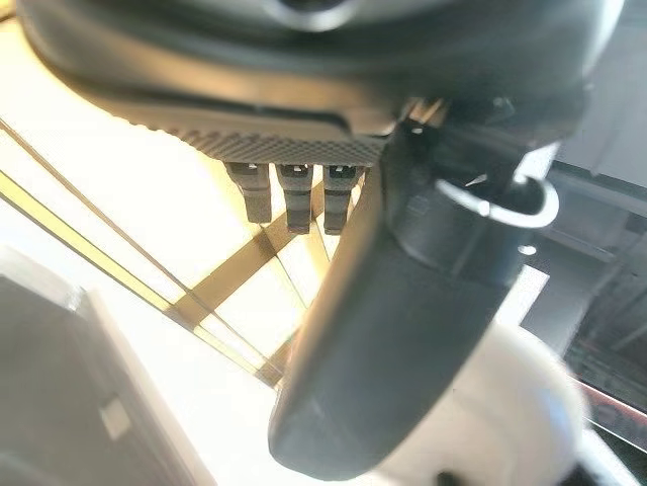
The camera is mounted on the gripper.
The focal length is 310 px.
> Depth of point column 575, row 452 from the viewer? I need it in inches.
Relative to the camera, point column 575, row 452 sits at a depth of 6.5 in.
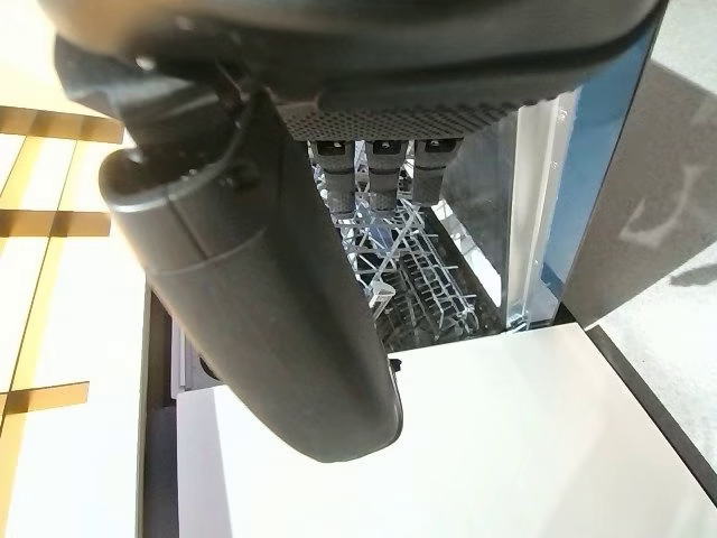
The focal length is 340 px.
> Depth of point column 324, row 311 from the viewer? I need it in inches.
Relative to the camera, point column 324, row 311 sits at a depth of 2.6 in.
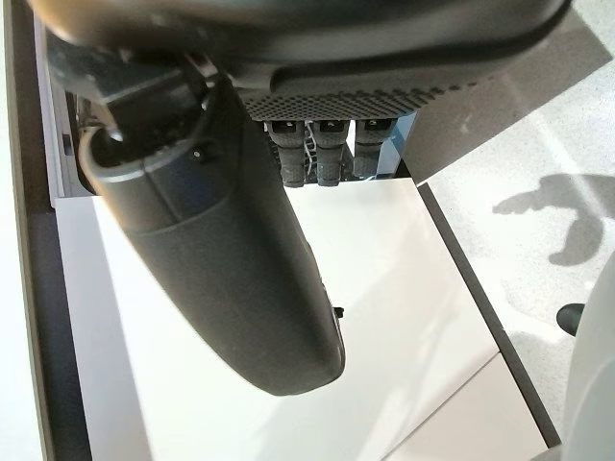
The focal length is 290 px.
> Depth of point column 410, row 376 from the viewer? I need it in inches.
Relative to the camera, point column 410, row 376 sits at a depth of 20.6 in.
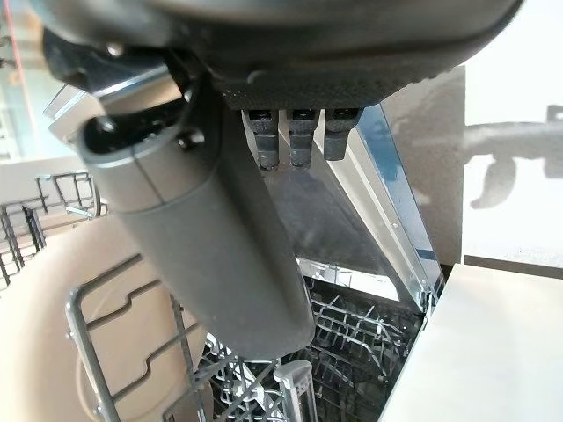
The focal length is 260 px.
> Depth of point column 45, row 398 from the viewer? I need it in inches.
Relative to the camera, point column 45, row 398 sits at a depth of 6.1 in.
